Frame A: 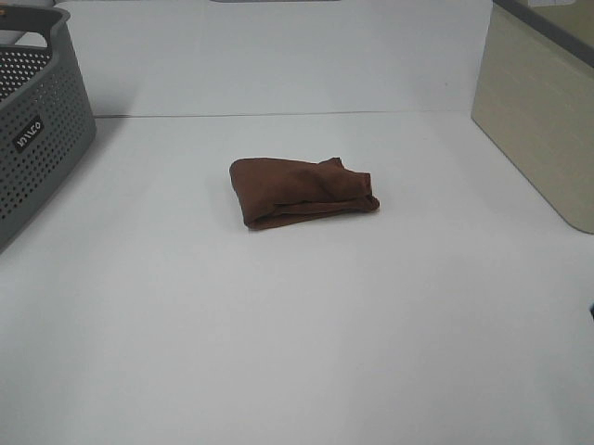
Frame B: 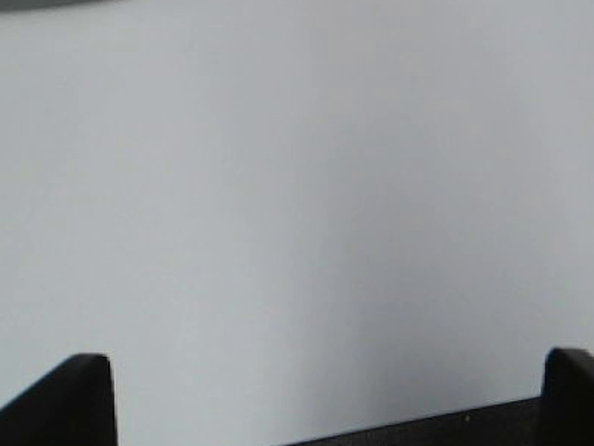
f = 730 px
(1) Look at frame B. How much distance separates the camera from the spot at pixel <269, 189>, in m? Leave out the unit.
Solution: 0.369
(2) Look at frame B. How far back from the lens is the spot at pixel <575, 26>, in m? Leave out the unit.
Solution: 0.368
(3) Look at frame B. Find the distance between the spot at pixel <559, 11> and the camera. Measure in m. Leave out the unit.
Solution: 0.370
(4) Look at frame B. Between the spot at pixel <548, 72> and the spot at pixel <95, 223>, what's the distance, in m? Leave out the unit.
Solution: 0.241
